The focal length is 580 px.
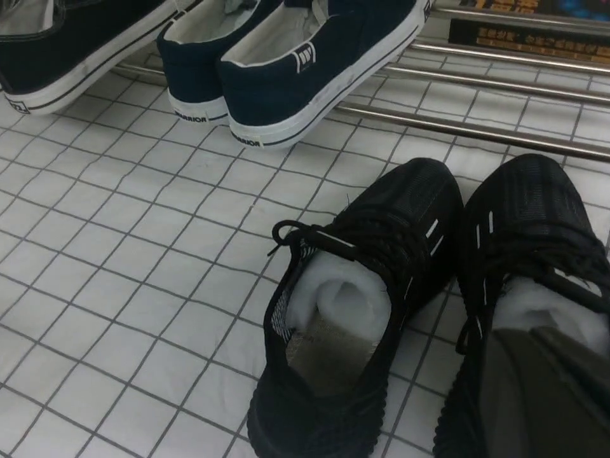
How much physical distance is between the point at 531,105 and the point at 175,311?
380mm

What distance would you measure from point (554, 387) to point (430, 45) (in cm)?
50.3

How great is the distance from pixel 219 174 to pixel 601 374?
19.52 inches

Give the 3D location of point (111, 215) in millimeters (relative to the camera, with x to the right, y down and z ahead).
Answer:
(-185, -12, 551)

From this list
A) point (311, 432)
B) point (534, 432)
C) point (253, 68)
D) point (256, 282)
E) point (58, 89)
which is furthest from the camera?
point (58, 89)

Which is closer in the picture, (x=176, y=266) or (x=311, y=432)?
(x=311, y=432)

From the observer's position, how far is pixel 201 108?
0.477m

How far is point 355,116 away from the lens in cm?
57.7

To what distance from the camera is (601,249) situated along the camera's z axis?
35.6cm

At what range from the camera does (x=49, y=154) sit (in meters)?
0.627

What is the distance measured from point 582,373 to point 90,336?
439mm

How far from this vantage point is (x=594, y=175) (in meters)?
0.488

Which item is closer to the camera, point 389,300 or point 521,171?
point 389,300

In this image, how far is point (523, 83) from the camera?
53.1 cm

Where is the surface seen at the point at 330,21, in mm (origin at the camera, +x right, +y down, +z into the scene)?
(20, -161, 454)

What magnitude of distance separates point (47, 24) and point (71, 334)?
28.3cm

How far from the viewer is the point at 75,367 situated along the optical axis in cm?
45.0

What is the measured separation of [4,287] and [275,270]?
24.8 centimetres

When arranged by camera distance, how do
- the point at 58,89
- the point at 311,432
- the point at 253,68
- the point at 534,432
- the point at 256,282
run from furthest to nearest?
1. the point at 58,89
2. the point at 256,282
3. the point at 253,68
4. the point at 311,432
5. the point at 534,432

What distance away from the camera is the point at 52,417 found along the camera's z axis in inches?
16.76

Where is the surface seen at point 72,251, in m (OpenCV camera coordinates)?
(-0.215, 0.021, 0.529)

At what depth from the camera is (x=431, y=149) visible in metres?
0.539

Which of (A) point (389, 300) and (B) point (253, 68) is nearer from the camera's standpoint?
(A) point (389, 300)
